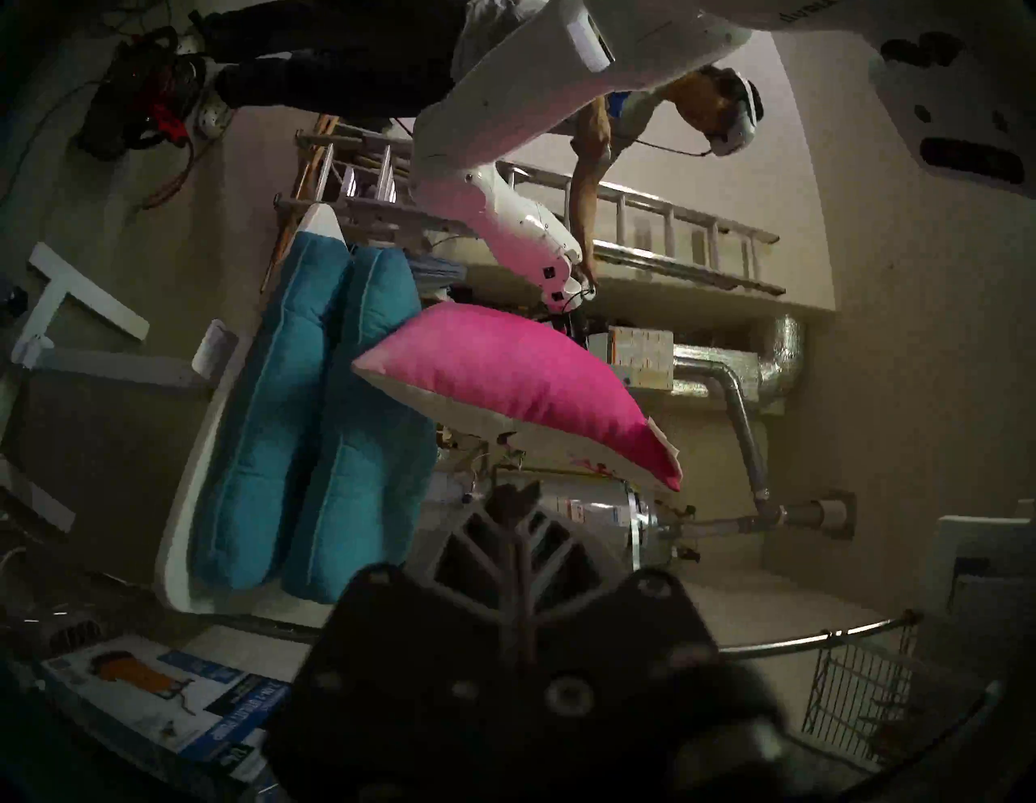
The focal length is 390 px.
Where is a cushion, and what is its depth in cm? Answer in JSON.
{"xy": [264, 453], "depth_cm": 42.8}
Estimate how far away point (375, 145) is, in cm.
182.6
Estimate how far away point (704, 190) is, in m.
2.226
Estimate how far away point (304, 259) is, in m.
0.516
